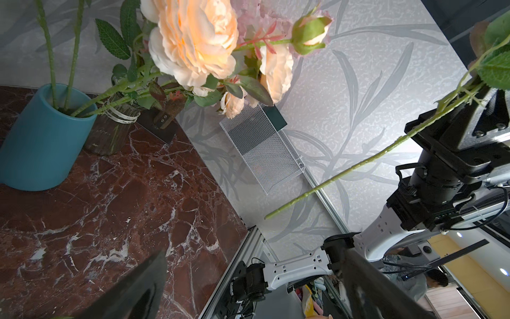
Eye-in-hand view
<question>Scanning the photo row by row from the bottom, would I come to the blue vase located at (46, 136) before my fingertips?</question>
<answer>No.</answer>
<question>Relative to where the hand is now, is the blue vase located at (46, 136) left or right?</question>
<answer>Left, I think.</answer>
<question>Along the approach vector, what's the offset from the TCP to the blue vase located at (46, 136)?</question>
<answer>0.211 metres from the fingertips.</answer>
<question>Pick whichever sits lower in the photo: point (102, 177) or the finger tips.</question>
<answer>The finger tips are lower in the photo.</answer>
